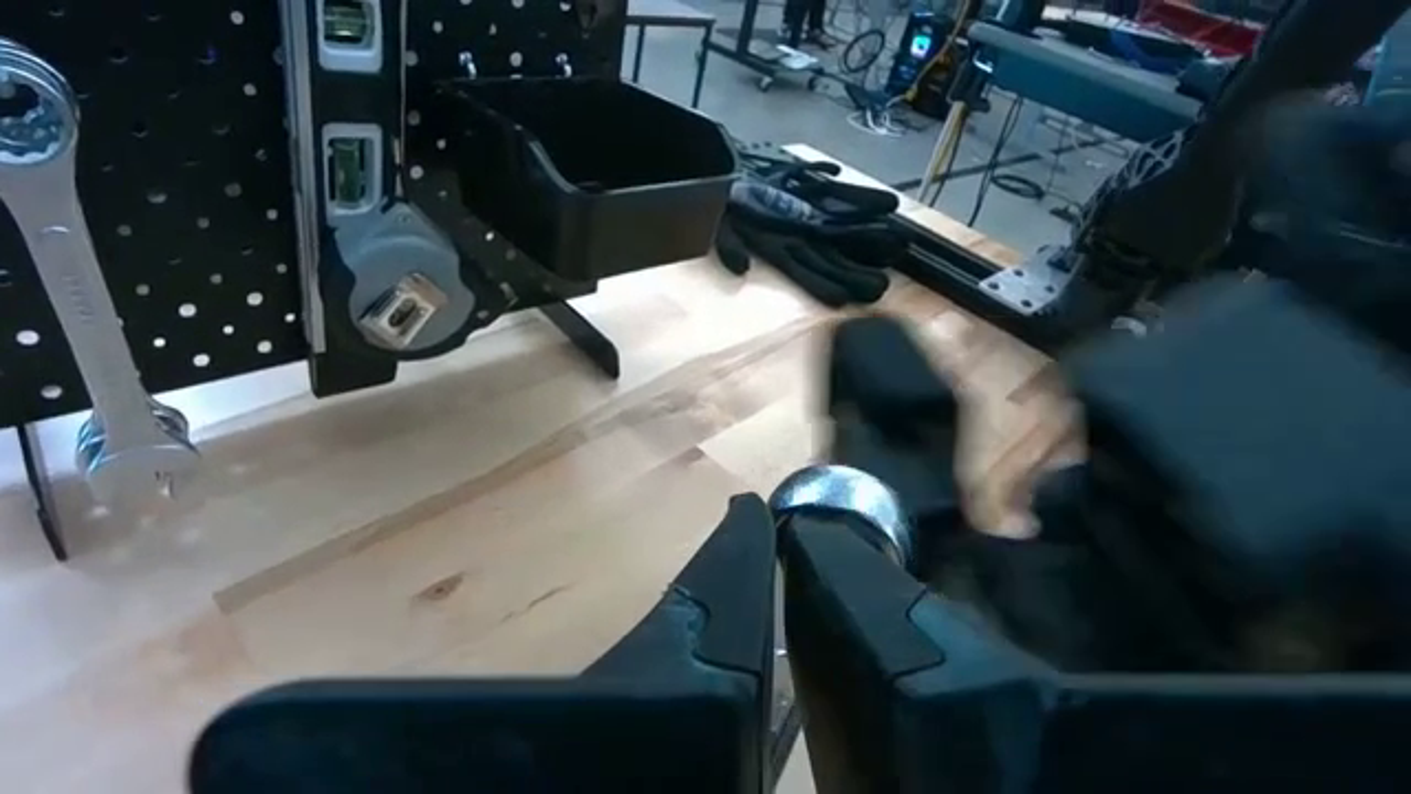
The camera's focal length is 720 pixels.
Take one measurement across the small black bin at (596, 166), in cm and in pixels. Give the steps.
Actual size ≈ 12.2 cm
Opposite edges: (459, 181), (732, 174)
Size in the image = √((732 − 459)² + (181 − 174)²) = 273 px
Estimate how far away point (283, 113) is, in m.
0.283
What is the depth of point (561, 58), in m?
0.349
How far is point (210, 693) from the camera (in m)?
0.241
